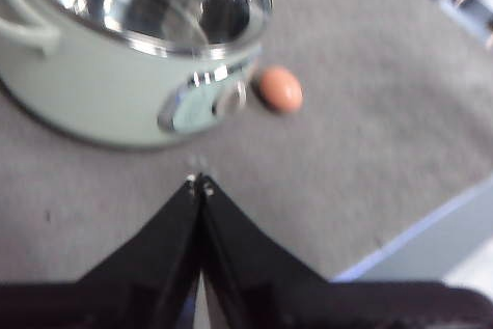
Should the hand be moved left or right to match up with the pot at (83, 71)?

left

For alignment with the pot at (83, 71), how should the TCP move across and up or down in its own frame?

left 8.6 centimetres, down 3.3 centimetres

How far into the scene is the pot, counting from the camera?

about 34.9 centimetres

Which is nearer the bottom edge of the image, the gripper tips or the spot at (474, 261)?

the spot at (474, 261)

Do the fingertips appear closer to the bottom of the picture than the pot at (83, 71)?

yes

